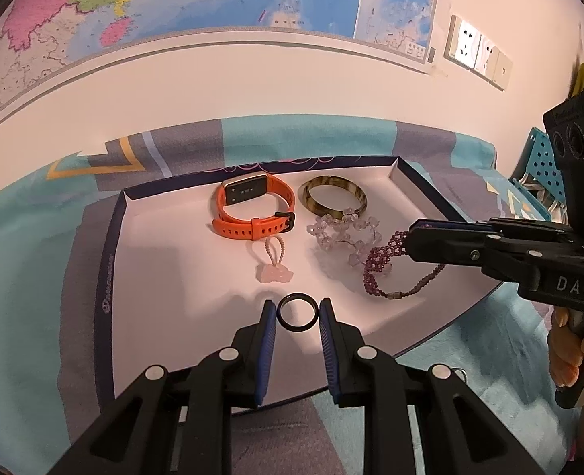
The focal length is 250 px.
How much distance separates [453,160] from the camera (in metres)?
0.40

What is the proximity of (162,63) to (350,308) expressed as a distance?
0.30m

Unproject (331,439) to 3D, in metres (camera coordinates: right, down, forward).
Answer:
(0.021, 0.110, 0.100)

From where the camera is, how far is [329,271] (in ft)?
0.58

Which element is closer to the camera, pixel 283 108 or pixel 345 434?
pixel 345 434

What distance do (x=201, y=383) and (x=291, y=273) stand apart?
0.12 meters

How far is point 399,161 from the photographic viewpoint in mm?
266

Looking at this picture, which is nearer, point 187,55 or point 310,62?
point 187,55

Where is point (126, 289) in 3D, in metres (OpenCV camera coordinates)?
(-0.115, 0.035, 0.141)

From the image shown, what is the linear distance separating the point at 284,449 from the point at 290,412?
2.3cm

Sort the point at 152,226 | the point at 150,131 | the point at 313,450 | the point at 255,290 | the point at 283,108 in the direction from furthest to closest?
the point at 283,108 → the point at 150,131 → the point at 152,226 → the point at 255,290 → the point at 313,450

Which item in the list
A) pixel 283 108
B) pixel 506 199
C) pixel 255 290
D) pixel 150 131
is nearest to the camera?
pixel 255 290

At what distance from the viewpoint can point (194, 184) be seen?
0.672 feet

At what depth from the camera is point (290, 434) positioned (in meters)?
0.10

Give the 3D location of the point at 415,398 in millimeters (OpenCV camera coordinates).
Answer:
(40, 52, 60)

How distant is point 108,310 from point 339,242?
0.18m

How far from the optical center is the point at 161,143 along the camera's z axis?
9.26 inches

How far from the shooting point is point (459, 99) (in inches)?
13.05

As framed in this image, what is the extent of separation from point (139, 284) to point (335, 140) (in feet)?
0.92

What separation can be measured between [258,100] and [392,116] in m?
0.21

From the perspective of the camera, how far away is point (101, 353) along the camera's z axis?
91 mm

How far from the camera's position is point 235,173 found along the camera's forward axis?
0.701ft

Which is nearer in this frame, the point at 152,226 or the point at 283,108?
the point at 152,226
